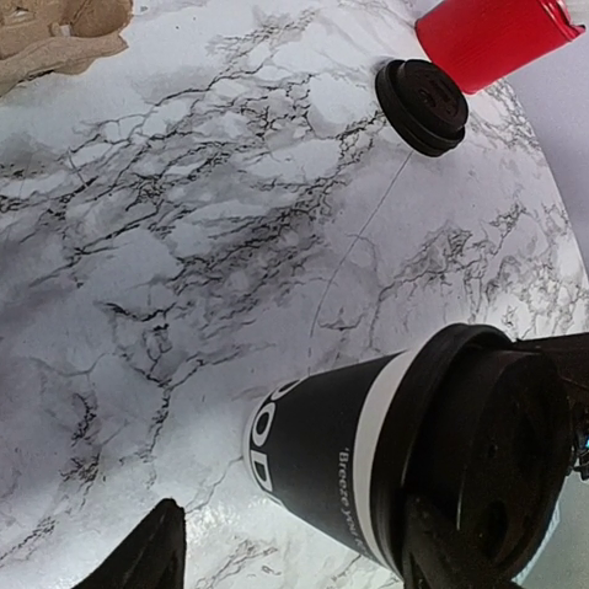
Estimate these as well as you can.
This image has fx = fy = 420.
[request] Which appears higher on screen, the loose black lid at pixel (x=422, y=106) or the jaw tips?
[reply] The loose black lid at pixel (x=422, y=106) is higher in the photo.
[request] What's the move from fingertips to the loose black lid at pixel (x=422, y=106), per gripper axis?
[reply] The move is 100 mm to the right, 105 mm up and 256 mm forward.
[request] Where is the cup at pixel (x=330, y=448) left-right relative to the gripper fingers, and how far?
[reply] 11 mm to the right, approximately.
